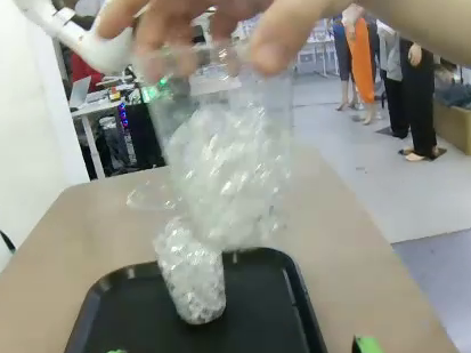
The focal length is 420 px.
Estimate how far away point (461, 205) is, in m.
2.19
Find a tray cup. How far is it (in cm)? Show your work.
Position in the image: (193, 277)
Edge pixels: (165, 280), (221, 257)
Apparent size = √((221 - 165)² + (280 - 257)²) = 61 px
Physical size ≈ 5.9 cm
Distance from the camera = focal length · physical size / apparent size = 420 · 5.9 / 61 = 40.6 cm
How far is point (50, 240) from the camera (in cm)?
70.2
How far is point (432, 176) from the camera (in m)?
2.61
